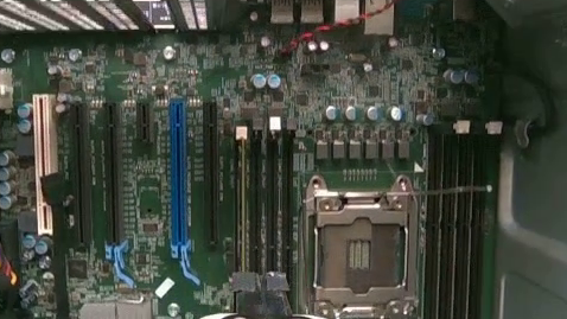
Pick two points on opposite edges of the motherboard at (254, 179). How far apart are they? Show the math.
Actual span ≈ 31.2 cm
Opposite edges: (1, 199), (489, 162)
Span in the image = √((489 - 1)² + (199 - 162)²) = 489 px
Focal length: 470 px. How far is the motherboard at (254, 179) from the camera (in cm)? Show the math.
Distance from the camera = focal length × actual span / span in the image = 470 × 31.2 / 489 = 30.0 cm
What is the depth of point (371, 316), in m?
0.304
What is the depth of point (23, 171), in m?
0.296
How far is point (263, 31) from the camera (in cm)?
29.3
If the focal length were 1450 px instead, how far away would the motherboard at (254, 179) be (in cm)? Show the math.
Distance from the camera = focal length × actual span / span in the image = 1450 × 31.2 / 489 = 92.5 cm
